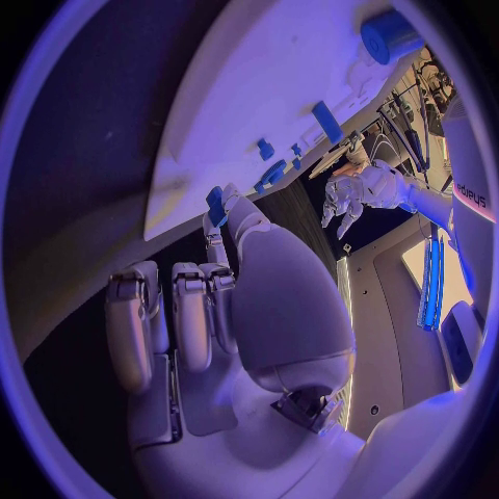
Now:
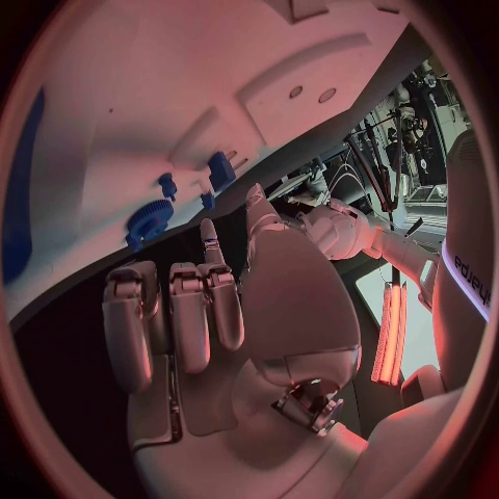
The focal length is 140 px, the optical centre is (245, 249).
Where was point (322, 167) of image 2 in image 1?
[361, 137]
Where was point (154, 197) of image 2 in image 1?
[281, 158]
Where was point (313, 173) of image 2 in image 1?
[352, 143]
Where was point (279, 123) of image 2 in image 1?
[340, 118]
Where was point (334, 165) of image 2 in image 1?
[371, 134]
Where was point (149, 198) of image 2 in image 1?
[280, 158]
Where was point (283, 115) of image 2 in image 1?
[343, 115]
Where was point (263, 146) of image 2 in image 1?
hidden
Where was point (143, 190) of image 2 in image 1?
[283, 152]
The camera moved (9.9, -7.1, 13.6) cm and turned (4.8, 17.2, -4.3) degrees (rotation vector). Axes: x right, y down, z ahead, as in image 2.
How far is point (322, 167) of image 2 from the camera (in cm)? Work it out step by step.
In image 1: (361, 137)
Lens distortion: too large to triangulate
Depth by eye ~ 110.5 cm
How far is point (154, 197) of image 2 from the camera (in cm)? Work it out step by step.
In image 1: (281, 158)
Lens distortion: too large to triangulate
Depth by eye ~ 12.6 cm
